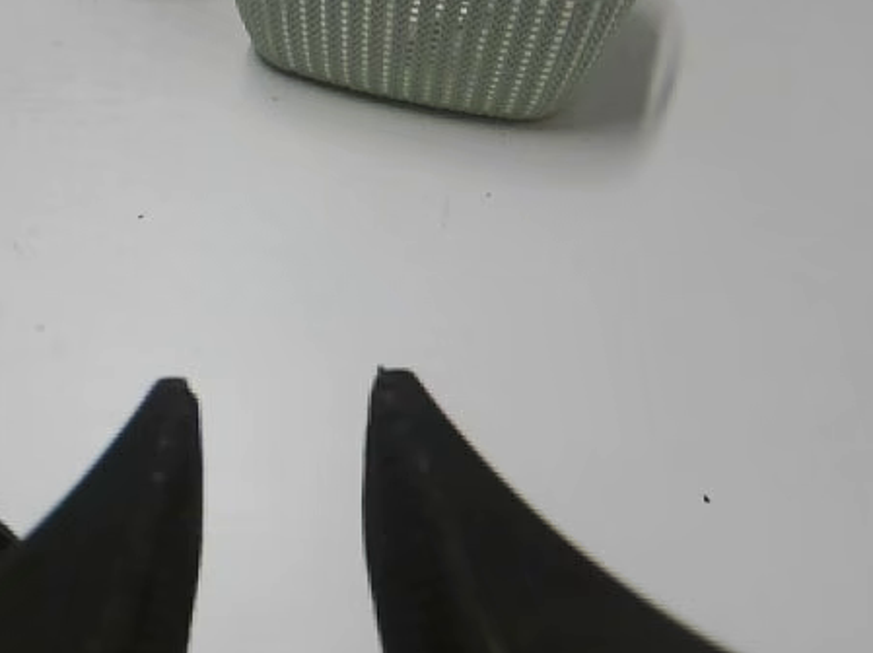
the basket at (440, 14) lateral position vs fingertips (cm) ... 7.4 to the right
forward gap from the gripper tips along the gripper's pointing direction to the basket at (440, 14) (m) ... 0.330
